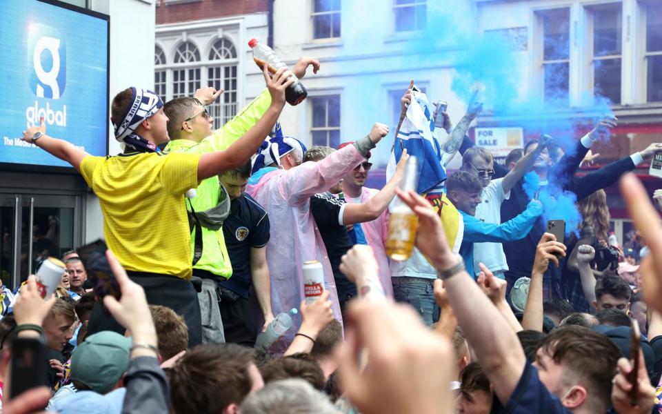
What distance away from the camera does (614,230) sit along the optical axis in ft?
50.3

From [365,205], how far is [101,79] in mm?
5604

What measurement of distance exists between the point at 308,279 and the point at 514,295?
8.93 feet

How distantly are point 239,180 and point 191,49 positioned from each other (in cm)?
1859

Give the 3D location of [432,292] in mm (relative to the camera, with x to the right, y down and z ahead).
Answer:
(703, 593, 5902)

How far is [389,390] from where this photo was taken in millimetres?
1207

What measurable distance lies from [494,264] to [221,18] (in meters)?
16.5

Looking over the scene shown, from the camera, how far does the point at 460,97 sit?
44.8 ft

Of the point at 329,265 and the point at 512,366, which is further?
the point at 329,265

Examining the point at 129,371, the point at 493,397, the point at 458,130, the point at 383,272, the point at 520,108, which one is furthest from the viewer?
the point at 520,108

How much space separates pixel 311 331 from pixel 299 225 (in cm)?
181

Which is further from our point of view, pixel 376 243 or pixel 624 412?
pixel 376 243

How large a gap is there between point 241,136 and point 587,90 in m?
12.0

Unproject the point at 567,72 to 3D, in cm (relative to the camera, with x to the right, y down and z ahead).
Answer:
(411, -233, 1480)

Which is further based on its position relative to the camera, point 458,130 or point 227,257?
point 458,130

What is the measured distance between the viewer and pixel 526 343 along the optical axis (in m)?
3.48

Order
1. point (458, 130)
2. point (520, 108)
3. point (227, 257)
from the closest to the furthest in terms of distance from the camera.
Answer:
point (227, 257), point (458, 130), point (520, 108)

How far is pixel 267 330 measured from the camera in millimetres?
4816

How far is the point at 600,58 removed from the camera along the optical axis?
15.3 m

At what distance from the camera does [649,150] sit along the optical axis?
27.6 ft

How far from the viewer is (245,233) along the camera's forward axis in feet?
15.8

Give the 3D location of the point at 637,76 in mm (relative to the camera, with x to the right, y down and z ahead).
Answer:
(5558, -2369, 15484)

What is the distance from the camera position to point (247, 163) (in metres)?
4.56
